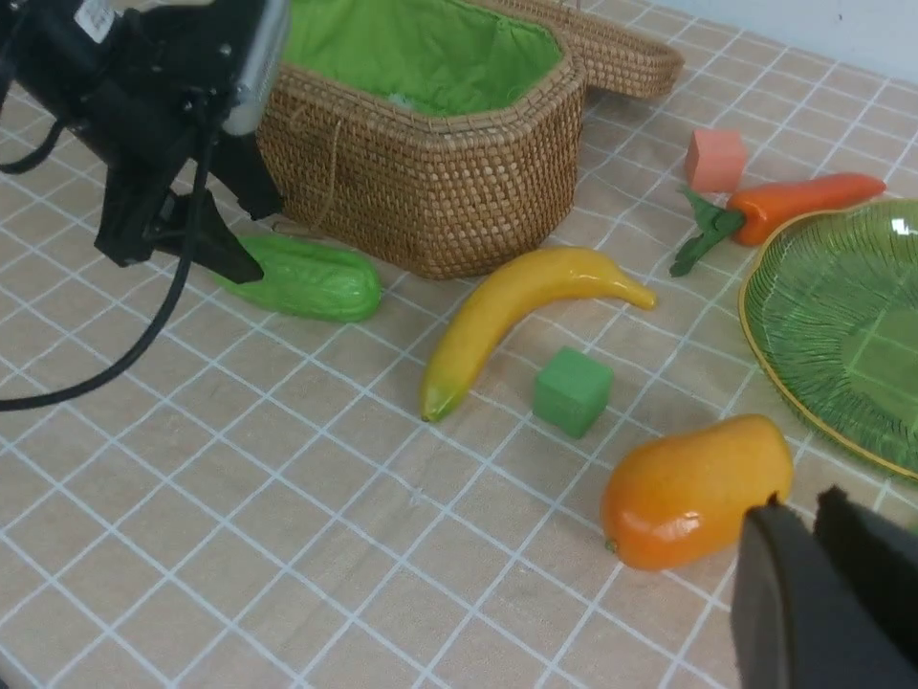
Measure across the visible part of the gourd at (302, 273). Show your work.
Real span: about 5.0 cm
Edges: (293, 315), (309, 241)
Span in pixels = sqrt((309 - 293)^2 + (315 - 241)^2) = 76 px
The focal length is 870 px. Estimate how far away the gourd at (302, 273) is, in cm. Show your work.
Depth = focal length * real span / span in pixels = 870 * 5.0 / 76 = 57.2 cm
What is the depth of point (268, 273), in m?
0.567
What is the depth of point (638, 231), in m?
0.648
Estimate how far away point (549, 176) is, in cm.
58.7
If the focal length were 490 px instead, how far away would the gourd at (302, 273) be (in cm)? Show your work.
Depth = focal length * real span / span in pixels = 490 * 5.0 / 76 = 32.2 cm
